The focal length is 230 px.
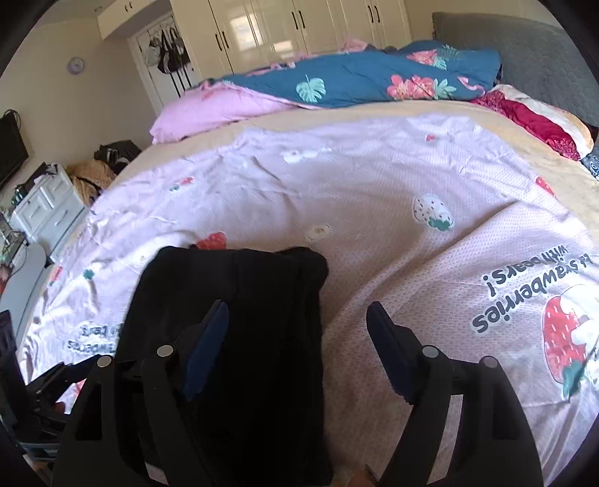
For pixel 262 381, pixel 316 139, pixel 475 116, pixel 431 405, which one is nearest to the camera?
pixel 431 405

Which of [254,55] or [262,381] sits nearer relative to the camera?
[262,381]

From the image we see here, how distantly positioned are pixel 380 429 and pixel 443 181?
325mm

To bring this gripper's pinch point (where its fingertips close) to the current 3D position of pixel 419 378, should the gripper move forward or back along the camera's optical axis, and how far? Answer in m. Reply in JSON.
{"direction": "back", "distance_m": 0.070}

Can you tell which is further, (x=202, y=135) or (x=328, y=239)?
(x=202, y=135)

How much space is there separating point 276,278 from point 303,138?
0.366m

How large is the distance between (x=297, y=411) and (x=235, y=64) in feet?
8.848

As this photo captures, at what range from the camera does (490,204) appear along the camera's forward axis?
0.232 meters

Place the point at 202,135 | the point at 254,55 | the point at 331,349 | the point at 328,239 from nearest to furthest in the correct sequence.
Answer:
the point at 331,349 < the point at 328,239 < the point at 202,135 < the point at 254,55

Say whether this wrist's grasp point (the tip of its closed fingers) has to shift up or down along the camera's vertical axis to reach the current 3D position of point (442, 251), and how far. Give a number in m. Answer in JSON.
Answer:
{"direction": "up", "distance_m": 0.031}

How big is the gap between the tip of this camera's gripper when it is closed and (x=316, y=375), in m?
0.060

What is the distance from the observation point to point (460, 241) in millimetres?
203

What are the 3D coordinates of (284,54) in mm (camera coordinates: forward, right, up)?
(1759, -140, 1988)

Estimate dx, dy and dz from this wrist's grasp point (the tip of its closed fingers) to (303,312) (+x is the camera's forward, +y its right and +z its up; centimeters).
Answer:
(4.6, 0.3, -1.5)

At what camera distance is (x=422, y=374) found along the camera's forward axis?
0.199ft

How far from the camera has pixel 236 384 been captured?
0.136m

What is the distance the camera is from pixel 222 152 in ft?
1.798

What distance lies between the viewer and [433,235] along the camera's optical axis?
0.223 m

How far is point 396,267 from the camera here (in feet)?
0.680

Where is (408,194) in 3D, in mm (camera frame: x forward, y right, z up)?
(282, 150, 70)

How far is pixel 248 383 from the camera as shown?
0.138 metres

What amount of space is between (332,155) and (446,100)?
28.48 inches

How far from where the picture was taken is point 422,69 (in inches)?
22.24

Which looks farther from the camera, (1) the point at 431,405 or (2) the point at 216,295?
(2) the point at 216,295

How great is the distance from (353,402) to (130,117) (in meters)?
3.289

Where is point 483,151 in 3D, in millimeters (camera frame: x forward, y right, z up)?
(309, 361, 185)

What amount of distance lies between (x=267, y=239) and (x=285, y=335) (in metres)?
0.152
